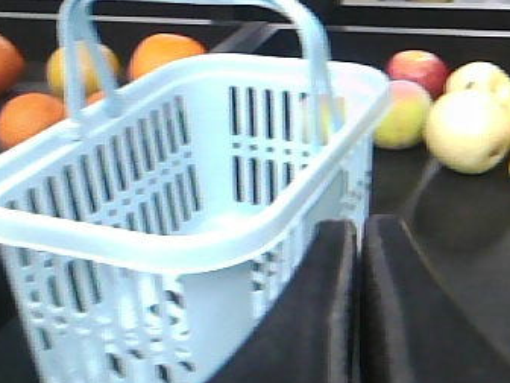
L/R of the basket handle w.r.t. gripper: left
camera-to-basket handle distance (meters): 0.510
